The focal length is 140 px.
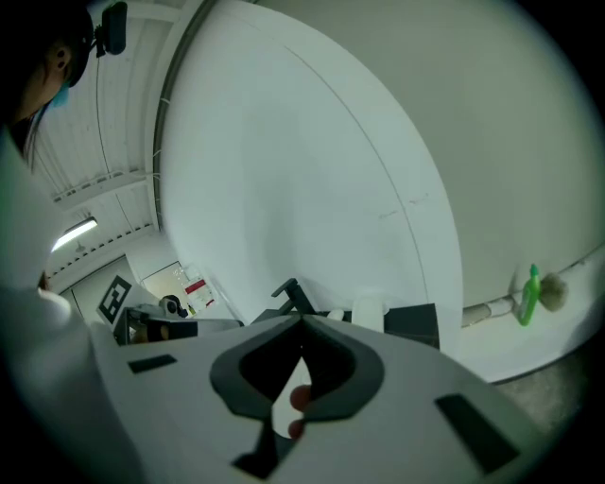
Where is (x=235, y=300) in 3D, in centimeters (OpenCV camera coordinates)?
(-53.3, 46.2, 102.1)

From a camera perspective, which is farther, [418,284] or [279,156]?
[279,156]

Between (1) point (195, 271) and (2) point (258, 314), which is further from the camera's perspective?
(1) point (195, 271)

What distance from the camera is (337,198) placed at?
1.070ft

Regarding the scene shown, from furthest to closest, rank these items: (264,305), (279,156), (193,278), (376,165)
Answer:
(193,278)
(264,305)
(279,156)
(376,165)

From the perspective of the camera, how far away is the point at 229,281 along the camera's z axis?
931 millimetres

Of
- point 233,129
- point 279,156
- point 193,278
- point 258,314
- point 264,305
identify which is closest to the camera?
point 279,156

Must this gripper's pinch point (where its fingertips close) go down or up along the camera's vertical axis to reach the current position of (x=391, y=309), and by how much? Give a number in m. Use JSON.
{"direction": "down", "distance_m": 0.138}

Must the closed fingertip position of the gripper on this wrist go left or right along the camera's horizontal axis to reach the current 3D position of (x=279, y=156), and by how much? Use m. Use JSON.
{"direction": "left", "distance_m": 0.060}

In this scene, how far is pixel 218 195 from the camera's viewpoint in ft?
1.969

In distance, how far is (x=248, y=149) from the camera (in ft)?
1.347

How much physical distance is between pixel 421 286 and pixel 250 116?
688 millimetres

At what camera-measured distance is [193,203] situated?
2.723 ft

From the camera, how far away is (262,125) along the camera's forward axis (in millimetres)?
348

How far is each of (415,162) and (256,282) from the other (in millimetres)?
752

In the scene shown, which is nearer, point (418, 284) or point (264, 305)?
point (418, 284)

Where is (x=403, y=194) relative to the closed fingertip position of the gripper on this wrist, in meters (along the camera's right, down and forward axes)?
(0.208, -0.149, 0.139)

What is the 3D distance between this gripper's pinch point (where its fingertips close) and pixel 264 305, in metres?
0.759

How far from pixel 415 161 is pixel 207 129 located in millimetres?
801

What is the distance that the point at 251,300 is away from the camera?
0.829m

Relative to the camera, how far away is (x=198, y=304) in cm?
98.7

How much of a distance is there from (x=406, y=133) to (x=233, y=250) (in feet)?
2.667

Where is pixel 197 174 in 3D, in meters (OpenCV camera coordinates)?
(-0.610, -0.388, 0.664)

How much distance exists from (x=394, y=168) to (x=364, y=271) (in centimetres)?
25.7

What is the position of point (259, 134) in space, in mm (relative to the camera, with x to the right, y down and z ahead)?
(-134, -327, 366)

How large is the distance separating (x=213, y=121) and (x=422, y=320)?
0.999 m

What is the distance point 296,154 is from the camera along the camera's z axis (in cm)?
33.6
